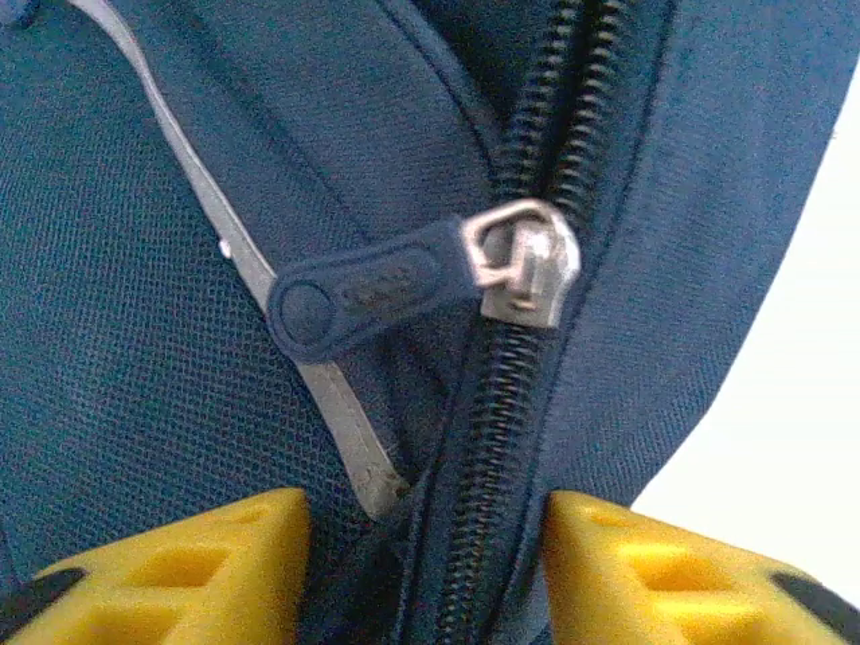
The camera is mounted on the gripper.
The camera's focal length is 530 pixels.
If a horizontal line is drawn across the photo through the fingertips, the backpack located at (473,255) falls above it.
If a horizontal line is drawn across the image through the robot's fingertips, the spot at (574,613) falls below it.
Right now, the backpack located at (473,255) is 49 mm from the gripper tips.
